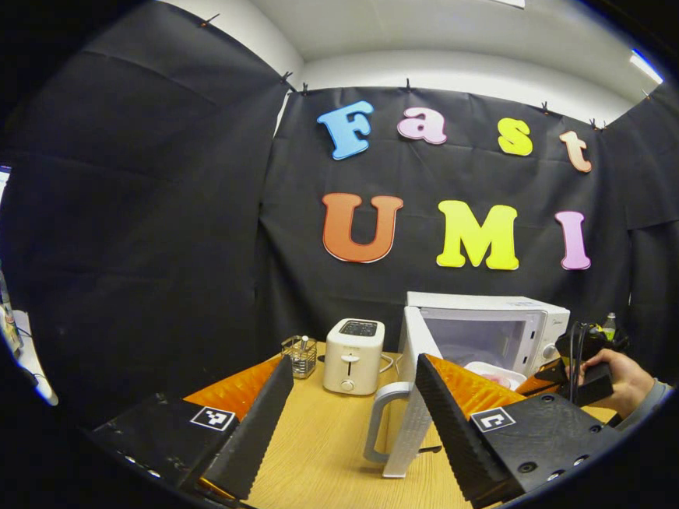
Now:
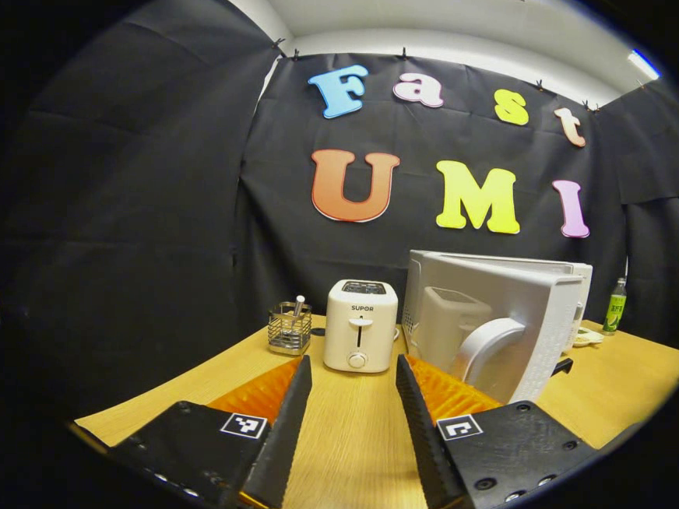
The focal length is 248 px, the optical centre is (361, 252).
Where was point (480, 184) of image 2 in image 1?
[480, 223]
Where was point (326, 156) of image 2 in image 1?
[335, 200]
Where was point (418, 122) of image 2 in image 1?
[422, 161]
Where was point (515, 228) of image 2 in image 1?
[514, 264]
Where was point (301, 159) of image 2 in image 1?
[313, 202]
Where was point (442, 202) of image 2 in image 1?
[443, 242]
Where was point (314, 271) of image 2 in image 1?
[326, 306]
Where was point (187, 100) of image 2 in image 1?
[203, 148]
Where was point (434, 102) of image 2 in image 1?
[438, 138]
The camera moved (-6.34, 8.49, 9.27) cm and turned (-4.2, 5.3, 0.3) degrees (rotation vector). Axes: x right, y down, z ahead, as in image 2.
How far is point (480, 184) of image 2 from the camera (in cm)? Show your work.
Same point in image 1: (480, 223)
Lens distortion: too large to triangulate
Estimated depth ≈ 83.0 cm
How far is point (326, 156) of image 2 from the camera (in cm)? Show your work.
Same point in image 1: (335, 200)
Lens distortion: too large to triangulate
Estimated depth ≈ 82.3 cm
